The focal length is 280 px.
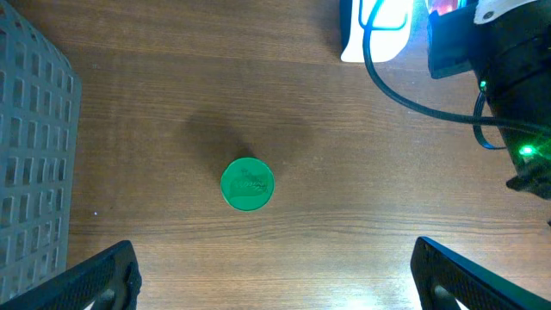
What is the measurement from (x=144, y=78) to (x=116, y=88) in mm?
41

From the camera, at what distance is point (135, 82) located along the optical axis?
404mm

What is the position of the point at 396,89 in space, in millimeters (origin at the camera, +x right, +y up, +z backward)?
(200, 109, -464)

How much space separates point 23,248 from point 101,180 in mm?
128

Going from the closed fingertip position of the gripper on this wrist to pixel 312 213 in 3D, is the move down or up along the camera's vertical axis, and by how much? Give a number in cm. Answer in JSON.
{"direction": "down", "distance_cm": 5.7}

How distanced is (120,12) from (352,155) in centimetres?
41.1

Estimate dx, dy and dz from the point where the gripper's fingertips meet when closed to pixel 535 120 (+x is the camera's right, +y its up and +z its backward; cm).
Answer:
(14.8, 5.3, -6.2)

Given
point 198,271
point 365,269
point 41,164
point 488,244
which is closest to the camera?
point 41,164

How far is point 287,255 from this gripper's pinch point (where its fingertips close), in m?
0.353

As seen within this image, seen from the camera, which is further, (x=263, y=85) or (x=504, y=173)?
(x=504, y=173)

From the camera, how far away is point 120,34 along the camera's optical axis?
1.325ft

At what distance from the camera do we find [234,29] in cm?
42.9

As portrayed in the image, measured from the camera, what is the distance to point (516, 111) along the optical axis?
0.547ft

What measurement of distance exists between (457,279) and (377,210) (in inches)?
15.83

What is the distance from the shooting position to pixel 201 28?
42.1 cm

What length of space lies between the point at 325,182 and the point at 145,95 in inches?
11.80

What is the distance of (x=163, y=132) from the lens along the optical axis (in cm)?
40.8

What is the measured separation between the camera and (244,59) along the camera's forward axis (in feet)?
1.407

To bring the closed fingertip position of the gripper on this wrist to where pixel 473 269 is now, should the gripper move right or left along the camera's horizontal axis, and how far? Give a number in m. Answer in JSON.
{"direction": "right", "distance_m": 0.051}

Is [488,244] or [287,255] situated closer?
[287,255]

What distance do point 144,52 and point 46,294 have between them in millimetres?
415

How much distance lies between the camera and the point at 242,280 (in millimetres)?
416

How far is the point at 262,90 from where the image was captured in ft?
1.414

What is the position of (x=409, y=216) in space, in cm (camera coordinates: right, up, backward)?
(21.9, -10.1, -45.9)

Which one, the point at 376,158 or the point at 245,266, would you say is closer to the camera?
the point at 245,266

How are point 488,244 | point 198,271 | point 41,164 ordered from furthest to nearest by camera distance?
point 488,244
point 198,271
point 41,164

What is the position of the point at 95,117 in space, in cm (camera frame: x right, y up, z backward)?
(-25.7, 5.4, -39.5)
